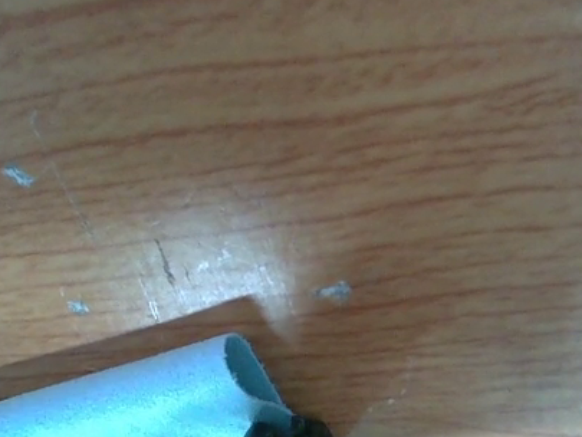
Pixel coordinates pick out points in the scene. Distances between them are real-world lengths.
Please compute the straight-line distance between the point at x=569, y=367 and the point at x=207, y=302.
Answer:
about 0.052 m
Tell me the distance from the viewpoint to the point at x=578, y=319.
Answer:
about 0.074 m
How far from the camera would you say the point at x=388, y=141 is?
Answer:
about 0.068 m
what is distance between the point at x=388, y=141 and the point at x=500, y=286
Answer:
about 0.025 m
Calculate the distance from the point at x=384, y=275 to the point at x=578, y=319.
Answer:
about 0.026 m
